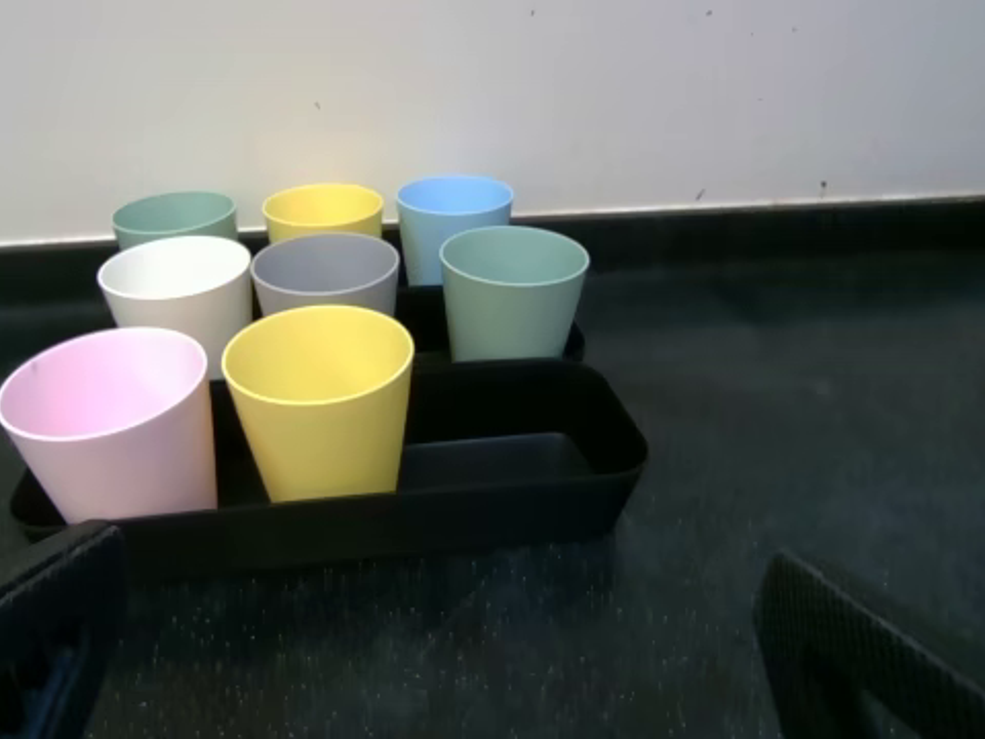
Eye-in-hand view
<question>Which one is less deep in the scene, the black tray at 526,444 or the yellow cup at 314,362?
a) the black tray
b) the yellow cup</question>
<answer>b</answer>
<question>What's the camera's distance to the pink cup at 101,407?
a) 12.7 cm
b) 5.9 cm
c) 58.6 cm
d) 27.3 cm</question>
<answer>d</answer>
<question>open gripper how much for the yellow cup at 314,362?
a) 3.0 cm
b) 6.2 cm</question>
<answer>b</answer>
